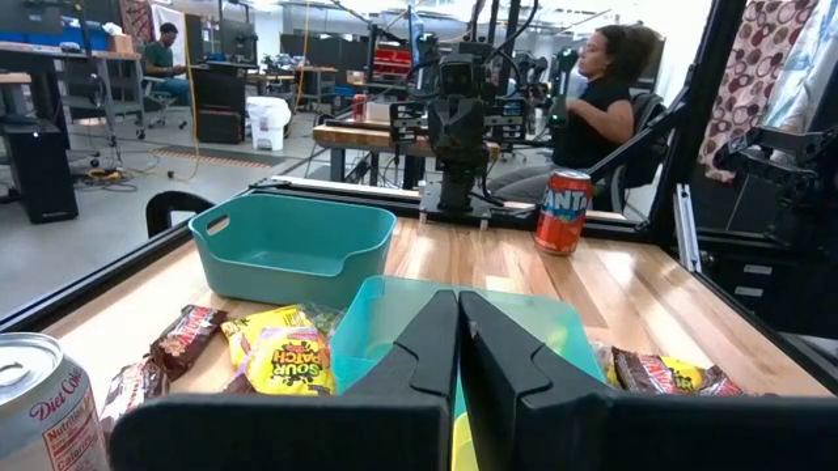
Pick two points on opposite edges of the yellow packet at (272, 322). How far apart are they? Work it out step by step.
Real size ≈ 7.0 cm
Endpoints: (230, 346), (300, 307)
Apparent size = √((300 − 230)² + (346 − 307)²) = 80 px
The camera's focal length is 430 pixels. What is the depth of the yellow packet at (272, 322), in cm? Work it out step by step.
Depth = focal length × real size / apparent size = 430 × 7.0 / 80 = 37.6 cm
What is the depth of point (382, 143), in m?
1.776
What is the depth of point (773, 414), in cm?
3.5
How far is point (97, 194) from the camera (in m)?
3.351
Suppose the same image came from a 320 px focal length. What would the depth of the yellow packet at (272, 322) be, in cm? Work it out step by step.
Depth = focal length × real size / apparent size = 320 × 7.0 / 80 = 28.0 cm
